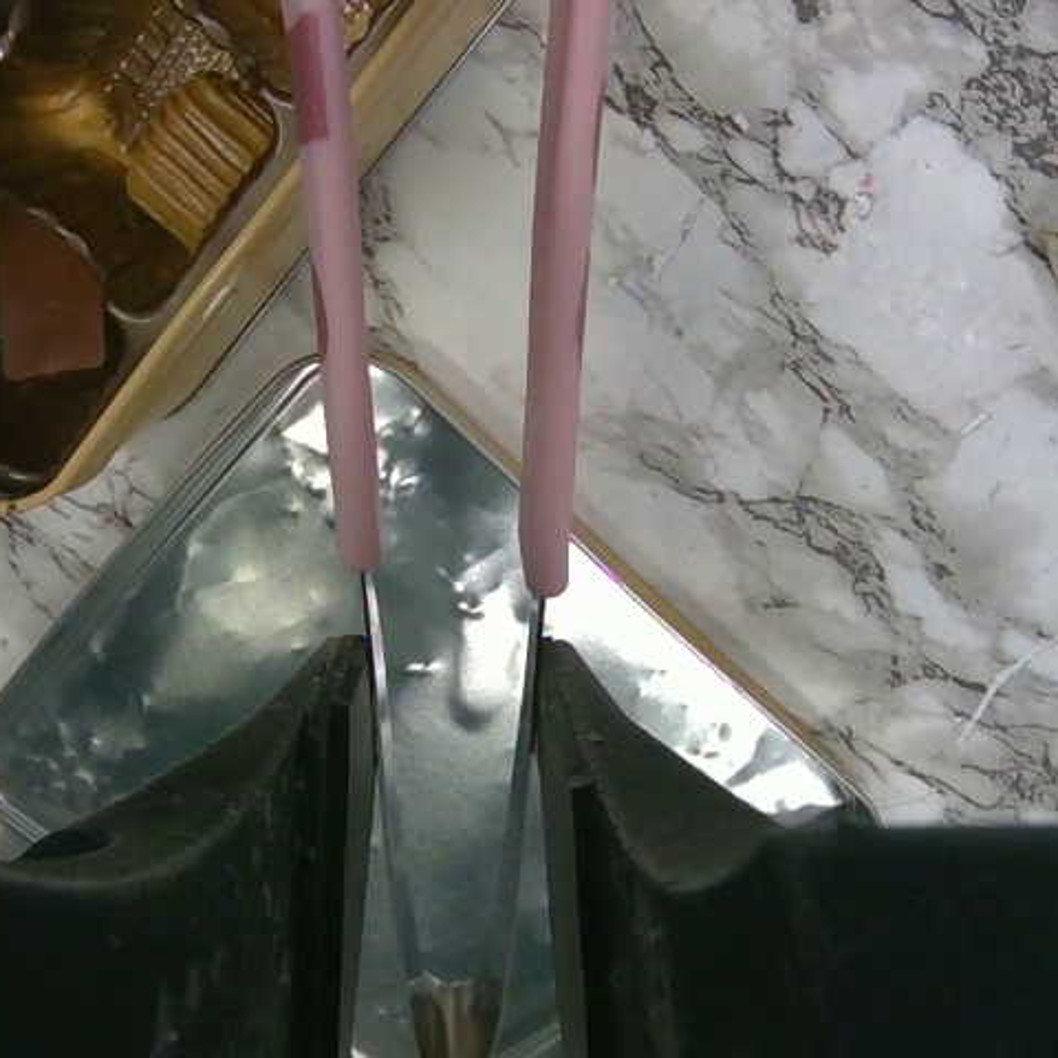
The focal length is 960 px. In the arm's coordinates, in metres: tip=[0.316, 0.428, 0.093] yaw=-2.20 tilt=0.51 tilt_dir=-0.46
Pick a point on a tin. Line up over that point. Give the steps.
Tin: pixel (212, 309)
Spot straight below the gripper: (499, 504)
Error right in the picture: about -0.043 m
Error up in the picture: about 0.049 m
Picture right, in the arm's axes = (cos(yaw), sin(yaw)) = (cos(-2.20), sin(-2.20)) = (-0.589, -0.808)
Picture up, in the arm's axes = (-sin(yaw), cos(yaw)) = (0.808, -0.589)
Move = error right * picture right + error up * picture up = -0.043 * (-0.589, -0.808) + 0.049 * (0.808, -0.589) = (0.065, 0.006) m
New position = tip + move = (0.316, 0.428) + (0.065, 0.006) = (0.381, 0.434) m
Length of the move = sqrt(0.065^2 + 0.006^2) = 0.065 m
Lined up already (within 0.02 m)? 0.065 >= 0.02, so no
